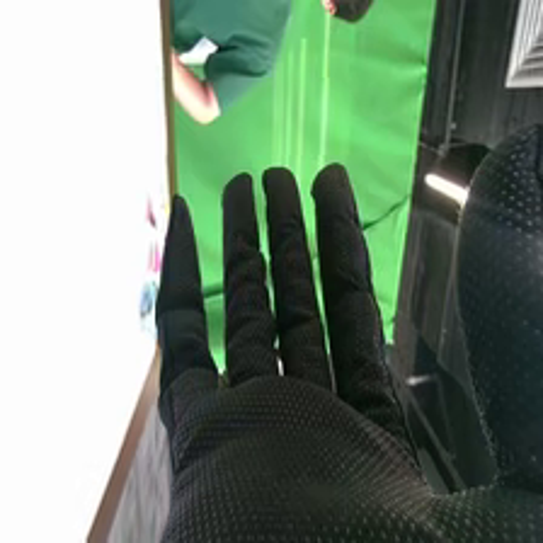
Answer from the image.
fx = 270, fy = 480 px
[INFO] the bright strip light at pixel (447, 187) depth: 192.6 centimeters
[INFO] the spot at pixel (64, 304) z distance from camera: 19.7 centimeters
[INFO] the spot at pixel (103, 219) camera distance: 24.8 centimeters
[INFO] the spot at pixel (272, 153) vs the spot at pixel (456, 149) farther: The spot at pixel (456, 149)
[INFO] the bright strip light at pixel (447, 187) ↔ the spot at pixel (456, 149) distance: 22.3 centimeters
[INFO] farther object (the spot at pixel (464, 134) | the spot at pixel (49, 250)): The spot at pixel (464, 134)
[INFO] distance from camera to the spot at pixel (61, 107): 19.6 centimeters
